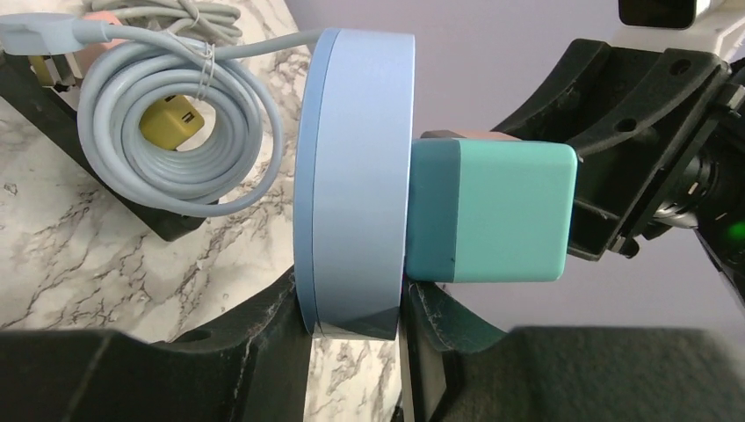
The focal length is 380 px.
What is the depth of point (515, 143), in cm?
10.2
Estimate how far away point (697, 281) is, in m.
0.611
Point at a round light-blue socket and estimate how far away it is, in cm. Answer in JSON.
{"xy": [358, 100], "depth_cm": 9.7}
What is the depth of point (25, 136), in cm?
24.8
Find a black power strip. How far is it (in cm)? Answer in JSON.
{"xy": [32, 98], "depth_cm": 24.5}
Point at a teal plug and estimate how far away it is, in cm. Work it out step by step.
Pixel: (489, 186)
Edges: (488, 281), (494, 141)
Size in pixels = √((494 - 488)² + (281 - 141)²) = 140 px
True size ≈ 3.9 cm
Distance from the camera = focal length × true size / size in pixels = 380 × 3.9 / 140 = 10.6 cm
